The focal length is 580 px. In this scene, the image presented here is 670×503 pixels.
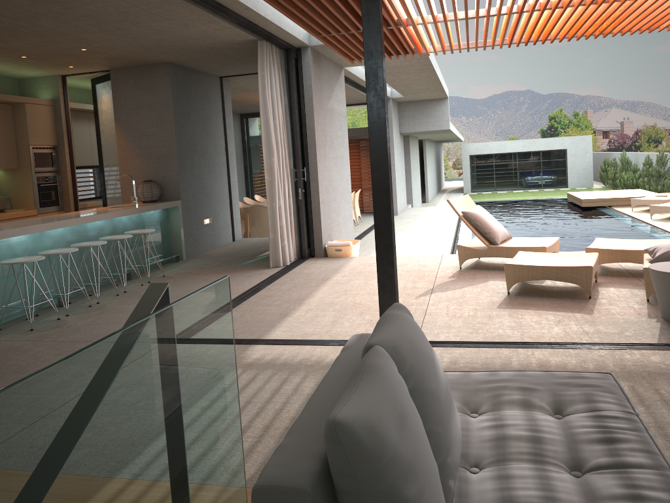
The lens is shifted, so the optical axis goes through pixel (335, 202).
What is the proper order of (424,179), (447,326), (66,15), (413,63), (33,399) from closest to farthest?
(33,399) → (447,326) → (66,15) → (413,63) → (424,179)

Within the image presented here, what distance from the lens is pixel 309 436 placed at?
129cm

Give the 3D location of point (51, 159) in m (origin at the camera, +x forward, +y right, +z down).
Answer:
(8.96, -4.39, -0.67)

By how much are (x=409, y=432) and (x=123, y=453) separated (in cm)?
70

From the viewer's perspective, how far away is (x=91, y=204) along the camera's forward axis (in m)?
9.81

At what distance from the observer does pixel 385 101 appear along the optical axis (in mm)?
3855

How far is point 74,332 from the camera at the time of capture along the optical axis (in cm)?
507

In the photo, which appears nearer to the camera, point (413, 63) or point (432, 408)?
point (432, 408)

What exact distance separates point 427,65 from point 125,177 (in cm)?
555

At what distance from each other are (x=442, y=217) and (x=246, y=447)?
41.8ft

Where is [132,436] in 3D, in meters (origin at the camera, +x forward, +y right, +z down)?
(1.43, -0.50, 0.58)

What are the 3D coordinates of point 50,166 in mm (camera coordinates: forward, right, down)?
(8932, -4391, -569)

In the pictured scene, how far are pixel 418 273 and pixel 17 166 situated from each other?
6.13 m

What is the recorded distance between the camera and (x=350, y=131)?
17811 millimetres

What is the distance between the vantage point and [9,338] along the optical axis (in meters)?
5.02

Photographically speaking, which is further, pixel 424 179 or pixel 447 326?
pixel 424 179

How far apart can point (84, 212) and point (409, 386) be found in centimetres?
664

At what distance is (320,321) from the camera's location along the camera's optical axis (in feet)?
16.4

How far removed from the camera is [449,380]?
2.46 m

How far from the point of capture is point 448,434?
163 centimetres

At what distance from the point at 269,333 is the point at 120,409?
3.38m

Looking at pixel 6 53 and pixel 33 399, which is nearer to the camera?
pixel 33 399

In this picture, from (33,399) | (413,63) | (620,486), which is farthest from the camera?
(413,63)
